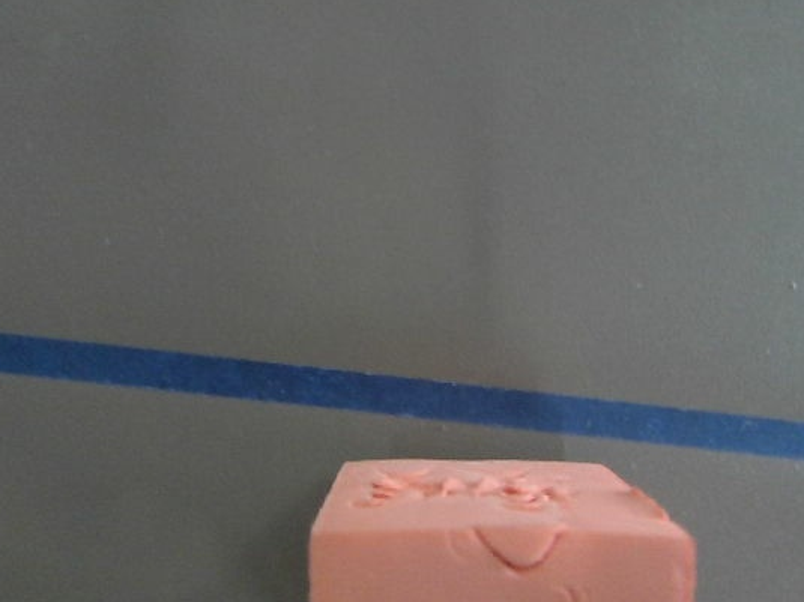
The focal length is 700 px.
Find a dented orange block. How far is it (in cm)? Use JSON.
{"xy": [421, 545], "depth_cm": 11.2}
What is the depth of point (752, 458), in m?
0.182
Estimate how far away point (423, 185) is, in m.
0.183
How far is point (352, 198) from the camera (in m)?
0.182
